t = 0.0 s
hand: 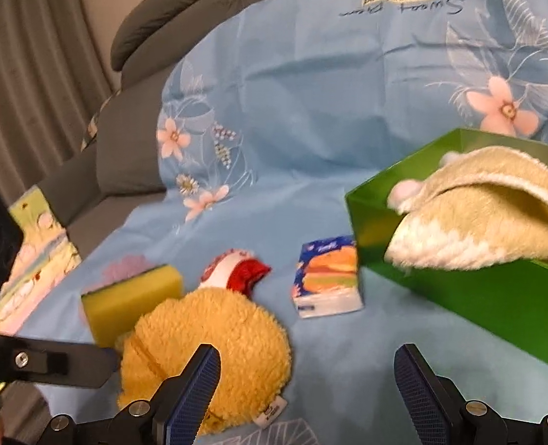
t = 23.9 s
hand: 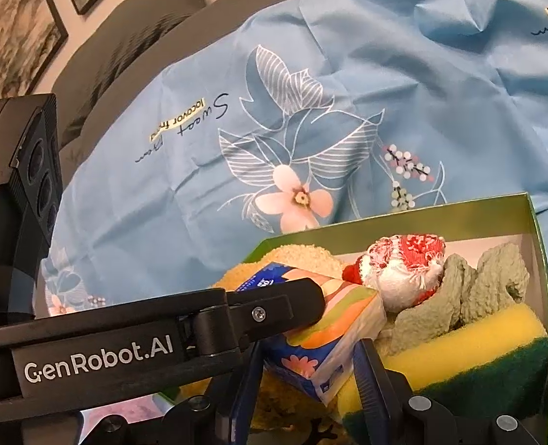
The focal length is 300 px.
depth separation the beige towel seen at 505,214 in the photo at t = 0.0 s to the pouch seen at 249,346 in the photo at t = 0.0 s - 7.4 cm
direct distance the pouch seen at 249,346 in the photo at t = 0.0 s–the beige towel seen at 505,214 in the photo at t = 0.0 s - 16.9 cm
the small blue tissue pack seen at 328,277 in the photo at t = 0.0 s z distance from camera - 21.6 cm
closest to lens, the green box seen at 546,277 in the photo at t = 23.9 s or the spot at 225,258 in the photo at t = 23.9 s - The green box seen at 546,277 in the photo at t = 23.9 s
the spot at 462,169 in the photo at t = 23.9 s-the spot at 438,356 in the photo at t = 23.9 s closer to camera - The spot at 438,356 in the photo at t = 23.9 s
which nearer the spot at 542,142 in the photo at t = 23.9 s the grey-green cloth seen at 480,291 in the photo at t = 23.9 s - The grey-green cloth seen at 480,291 in the photo at t = 23.9 s
